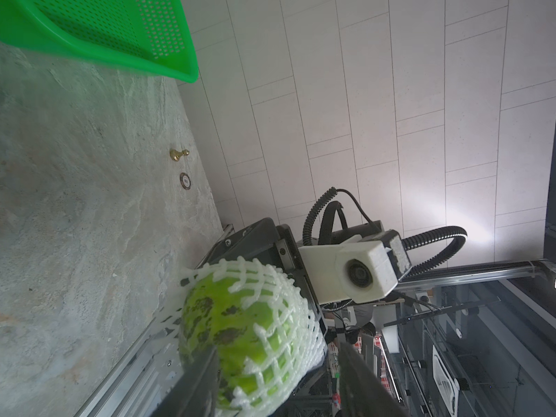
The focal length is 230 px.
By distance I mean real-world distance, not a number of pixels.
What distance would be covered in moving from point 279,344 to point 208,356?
38 millimetres

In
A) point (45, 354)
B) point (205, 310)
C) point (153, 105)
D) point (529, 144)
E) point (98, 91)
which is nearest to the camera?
point (205, 310)

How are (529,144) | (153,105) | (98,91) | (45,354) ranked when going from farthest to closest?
(529,144) → (153,105) → (98,91) → (45,354)

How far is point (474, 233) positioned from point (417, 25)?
0.54 meters

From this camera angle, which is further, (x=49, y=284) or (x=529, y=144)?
(x=529, y=144)

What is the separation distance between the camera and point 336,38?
1.906 feet

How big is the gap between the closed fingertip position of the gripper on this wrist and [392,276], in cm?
10.1

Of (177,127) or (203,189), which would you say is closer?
(177,127)

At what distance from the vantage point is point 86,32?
0.37 meters

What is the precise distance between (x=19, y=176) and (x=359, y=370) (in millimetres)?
367

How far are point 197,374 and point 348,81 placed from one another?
26.41 inches

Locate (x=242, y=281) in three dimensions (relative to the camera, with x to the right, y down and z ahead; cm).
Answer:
(-1.9, 3.7, 12.3)

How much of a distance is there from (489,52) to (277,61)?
0.49 metres

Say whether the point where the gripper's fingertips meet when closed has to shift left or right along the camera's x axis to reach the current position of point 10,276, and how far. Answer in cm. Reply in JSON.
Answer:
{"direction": "left", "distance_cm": 26.8}

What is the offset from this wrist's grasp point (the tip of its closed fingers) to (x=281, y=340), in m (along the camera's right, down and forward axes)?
(0.001, 0.004, 0.016)

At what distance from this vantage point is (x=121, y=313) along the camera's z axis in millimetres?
339

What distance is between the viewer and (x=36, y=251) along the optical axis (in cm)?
25.8

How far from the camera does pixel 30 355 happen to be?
23.3 cm

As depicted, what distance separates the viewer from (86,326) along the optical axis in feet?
0.95

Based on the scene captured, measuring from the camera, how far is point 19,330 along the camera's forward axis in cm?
23.0

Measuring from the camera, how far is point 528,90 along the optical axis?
545 millimetres

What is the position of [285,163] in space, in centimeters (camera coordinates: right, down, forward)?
(2.2, -12.3, 69.9)

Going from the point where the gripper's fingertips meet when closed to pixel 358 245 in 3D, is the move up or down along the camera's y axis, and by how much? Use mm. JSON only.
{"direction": "up", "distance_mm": 29}

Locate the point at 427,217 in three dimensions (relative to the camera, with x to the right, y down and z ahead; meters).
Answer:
(0.440, 0.025, 0.678)

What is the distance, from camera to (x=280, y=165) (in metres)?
0.70

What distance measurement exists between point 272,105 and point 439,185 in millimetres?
508

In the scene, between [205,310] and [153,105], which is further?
[153,105]
